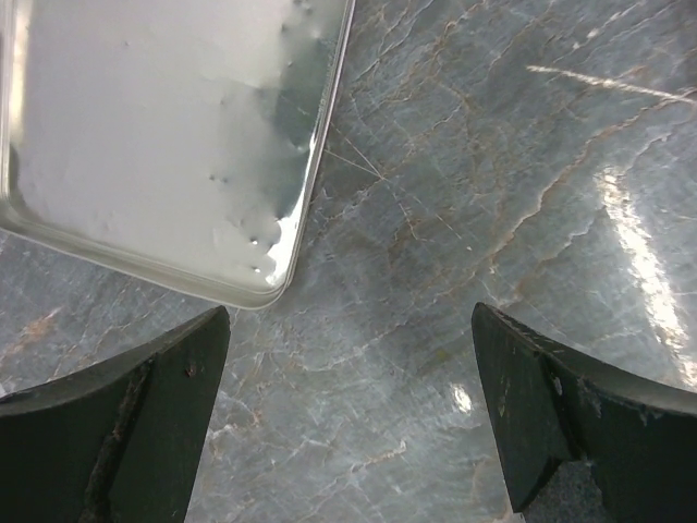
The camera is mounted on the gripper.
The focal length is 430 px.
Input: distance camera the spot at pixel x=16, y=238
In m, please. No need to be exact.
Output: Depth: 0.24m.
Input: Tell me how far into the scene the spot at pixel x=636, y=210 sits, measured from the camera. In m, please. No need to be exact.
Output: Looks like 0.18m.
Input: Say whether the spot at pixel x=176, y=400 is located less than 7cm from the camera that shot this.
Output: Nope.
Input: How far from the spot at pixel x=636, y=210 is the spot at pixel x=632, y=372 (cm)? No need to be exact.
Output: About 7cm apart.
